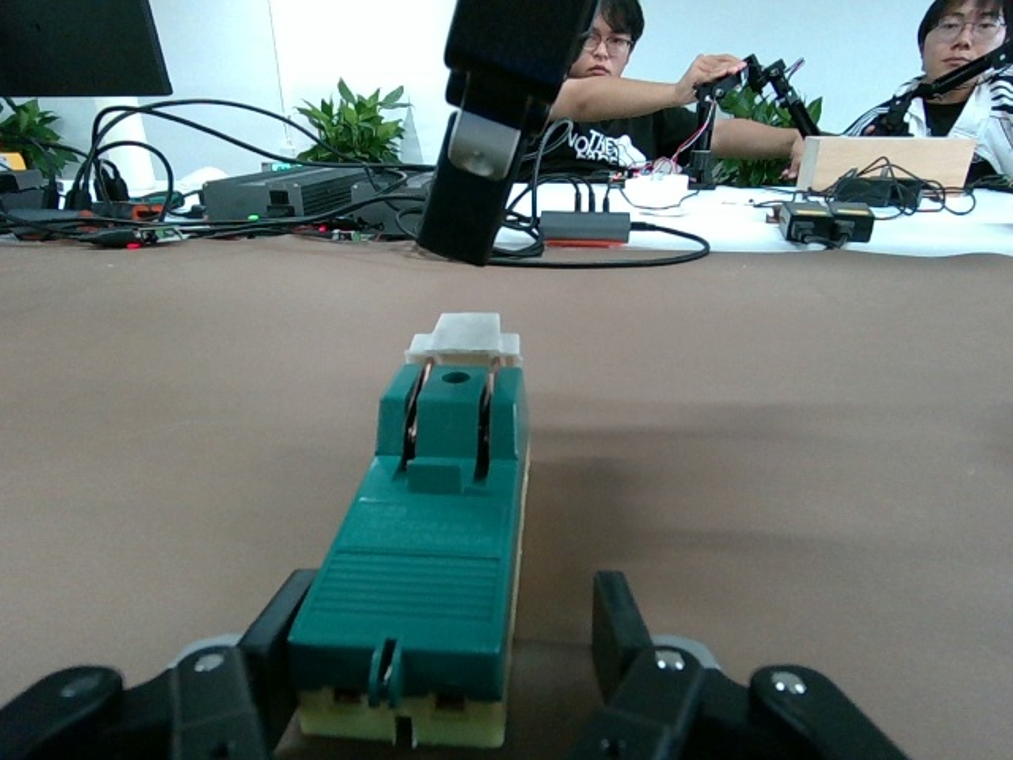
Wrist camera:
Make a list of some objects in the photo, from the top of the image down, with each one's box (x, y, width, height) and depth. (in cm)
1. black computer monitor: [0, 0, 173, 97], 72.8 cm
2. gray electronic box: [203, 166, 163, 56], 69.0 cm
3. gray electronic box: [351, 171, 83, 63], 65.5 cm
4. black power adapter: [779, 201, 55, 41], 68.3 cm
5. black power adapter: [828, 201, 47, 41], 68.4 cm

